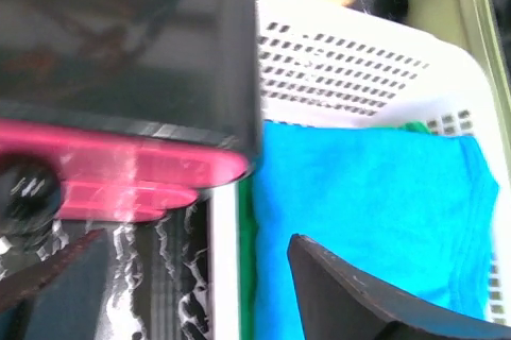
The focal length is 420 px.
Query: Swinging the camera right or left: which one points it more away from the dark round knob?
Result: right
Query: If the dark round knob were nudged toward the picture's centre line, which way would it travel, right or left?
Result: right
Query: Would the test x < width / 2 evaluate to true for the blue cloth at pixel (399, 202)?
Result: no
